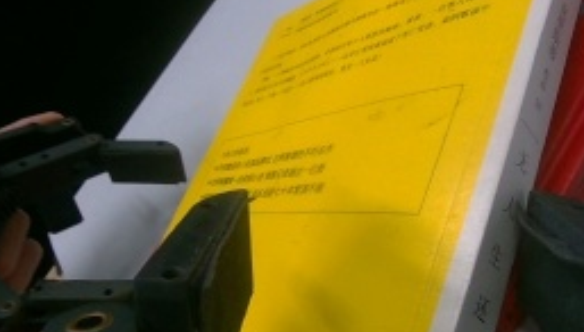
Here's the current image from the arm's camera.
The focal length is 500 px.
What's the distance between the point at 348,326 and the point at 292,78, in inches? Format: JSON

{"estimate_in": 4.5}

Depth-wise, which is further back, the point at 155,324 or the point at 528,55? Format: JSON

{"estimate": "point at 528,55"}

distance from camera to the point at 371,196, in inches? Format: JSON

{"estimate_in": 4.6}

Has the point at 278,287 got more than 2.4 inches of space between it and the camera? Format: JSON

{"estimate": true}

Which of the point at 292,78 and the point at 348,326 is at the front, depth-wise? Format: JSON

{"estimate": "point at 348,326"}

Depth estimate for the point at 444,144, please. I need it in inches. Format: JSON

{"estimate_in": 4.2}

